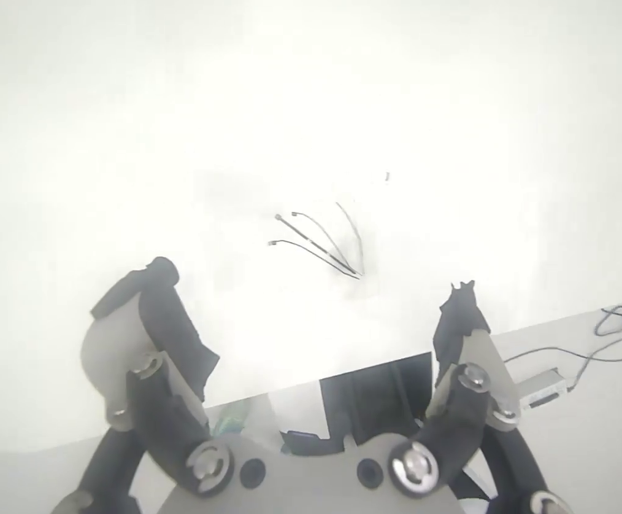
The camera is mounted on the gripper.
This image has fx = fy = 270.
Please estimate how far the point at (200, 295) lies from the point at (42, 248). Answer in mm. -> around 134 millimeters
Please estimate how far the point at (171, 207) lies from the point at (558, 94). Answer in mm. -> around 366 millimeters
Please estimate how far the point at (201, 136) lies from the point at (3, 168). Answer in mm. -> around 154 millimeters
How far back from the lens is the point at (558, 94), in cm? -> around 25.9 centimeters
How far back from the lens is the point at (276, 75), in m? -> around 0.231 meters
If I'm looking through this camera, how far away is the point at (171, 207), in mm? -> around 247 millimeters
